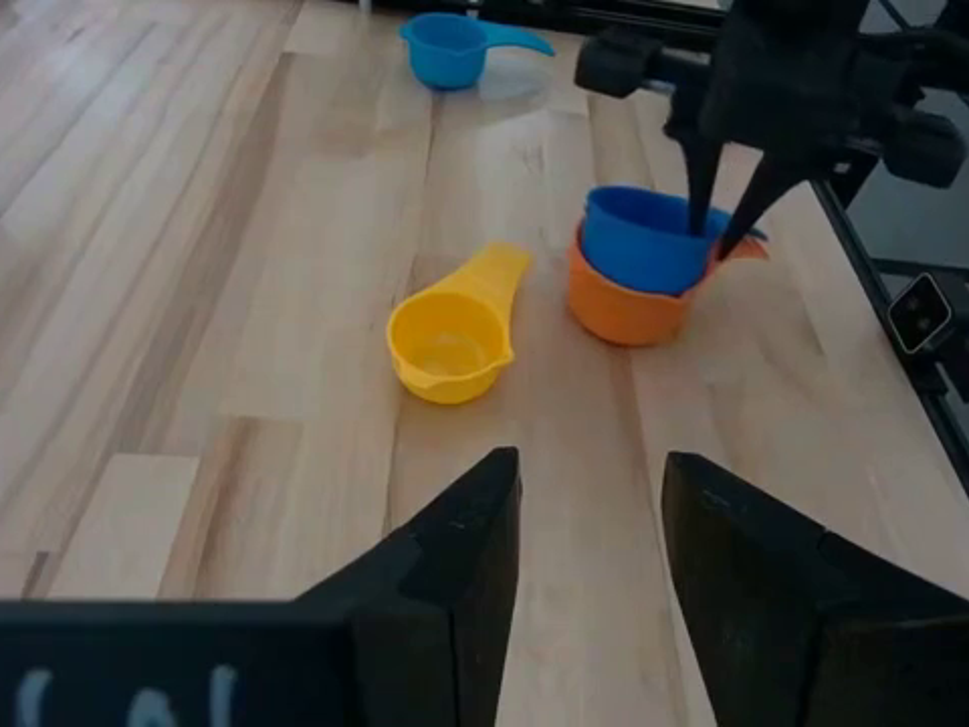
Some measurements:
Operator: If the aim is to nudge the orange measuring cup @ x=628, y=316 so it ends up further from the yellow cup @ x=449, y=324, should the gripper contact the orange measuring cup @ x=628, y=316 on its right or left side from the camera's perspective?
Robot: left
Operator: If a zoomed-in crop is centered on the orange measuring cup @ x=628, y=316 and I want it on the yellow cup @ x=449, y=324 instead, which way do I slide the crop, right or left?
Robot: left
